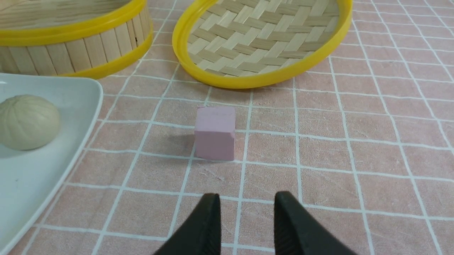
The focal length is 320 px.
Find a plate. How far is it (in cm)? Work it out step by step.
Position in the image: (248, 43)
Opposite edges: (172, 44), (338, 44)
Apparent span = 338 - 172 = 166 px
Real span: about 20.2 cm
Distance from the camera = focal length * real span / apparent span = 320 * 20.2 / 166 = 38.9 cm
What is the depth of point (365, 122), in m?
0.33
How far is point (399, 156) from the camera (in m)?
0.30
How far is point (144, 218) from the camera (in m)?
0.24
